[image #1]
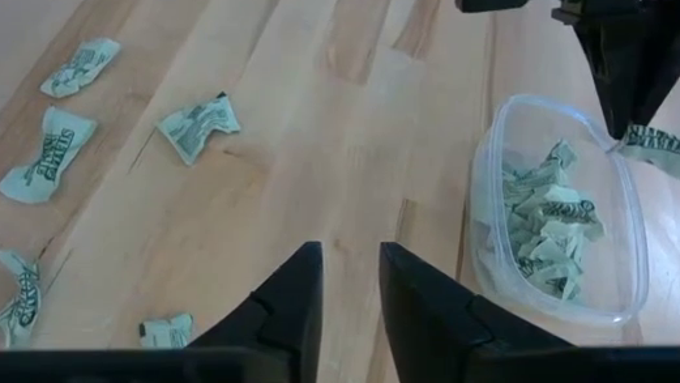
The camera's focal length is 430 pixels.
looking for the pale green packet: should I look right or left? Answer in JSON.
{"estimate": "left"}
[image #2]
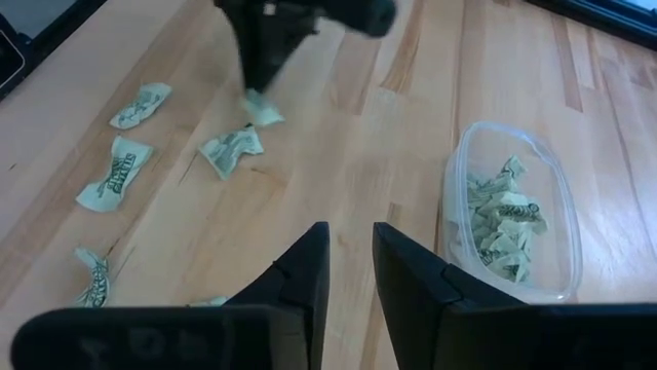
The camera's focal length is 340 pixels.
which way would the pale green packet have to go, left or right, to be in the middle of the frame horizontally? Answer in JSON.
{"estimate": "right"}
